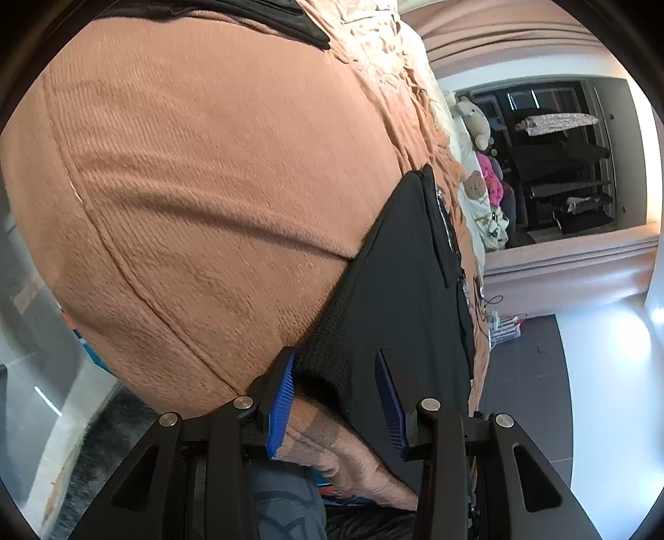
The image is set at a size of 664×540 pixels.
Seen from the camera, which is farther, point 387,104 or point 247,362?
point 387,104

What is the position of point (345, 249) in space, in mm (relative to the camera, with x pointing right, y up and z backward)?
(8, 25, -166)

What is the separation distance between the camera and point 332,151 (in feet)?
0.59

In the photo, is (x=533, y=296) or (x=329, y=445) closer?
(x=329, y=445)

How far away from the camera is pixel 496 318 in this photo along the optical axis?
5.201ft

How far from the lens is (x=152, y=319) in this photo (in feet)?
0.22

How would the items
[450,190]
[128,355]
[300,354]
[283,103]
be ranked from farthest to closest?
[450,190]
[283,103]
[300,354]
[128,355]

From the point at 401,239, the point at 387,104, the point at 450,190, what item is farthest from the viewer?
the point at 450,190

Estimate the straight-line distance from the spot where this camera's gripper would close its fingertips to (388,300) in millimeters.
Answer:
86

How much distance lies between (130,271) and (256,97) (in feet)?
0.40

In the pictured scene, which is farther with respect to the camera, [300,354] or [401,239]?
[401,239]

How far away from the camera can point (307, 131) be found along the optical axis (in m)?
0.15

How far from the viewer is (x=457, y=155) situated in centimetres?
88.7

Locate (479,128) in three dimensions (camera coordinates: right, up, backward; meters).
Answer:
(0.935, 1.023, -1.212)

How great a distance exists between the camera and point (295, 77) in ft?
0.50

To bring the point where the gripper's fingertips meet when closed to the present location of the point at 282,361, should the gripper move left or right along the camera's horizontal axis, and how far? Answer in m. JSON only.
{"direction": "left", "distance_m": 0.021}

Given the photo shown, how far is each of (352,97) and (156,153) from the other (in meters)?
0.27

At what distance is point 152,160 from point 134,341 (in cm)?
6.4

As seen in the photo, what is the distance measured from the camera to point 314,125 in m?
0.16

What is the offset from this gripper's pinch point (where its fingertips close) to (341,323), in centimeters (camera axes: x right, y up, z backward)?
(0.5, 1.5, -1.3)

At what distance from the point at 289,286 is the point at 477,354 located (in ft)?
2.86

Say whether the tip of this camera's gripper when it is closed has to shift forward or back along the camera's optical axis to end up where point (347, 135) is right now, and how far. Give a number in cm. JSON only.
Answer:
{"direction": "forward", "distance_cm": 7.9}

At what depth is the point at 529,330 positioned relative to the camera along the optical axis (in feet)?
5.63

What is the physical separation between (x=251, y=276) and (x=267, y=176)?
5.3cm

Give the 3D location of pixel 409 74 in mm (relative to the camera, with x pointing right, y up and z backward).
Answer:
(261, 733, -623)

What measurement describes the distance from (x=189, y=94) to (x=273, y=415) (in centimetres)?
13.8

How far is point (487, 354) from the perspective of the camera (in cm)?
90.0
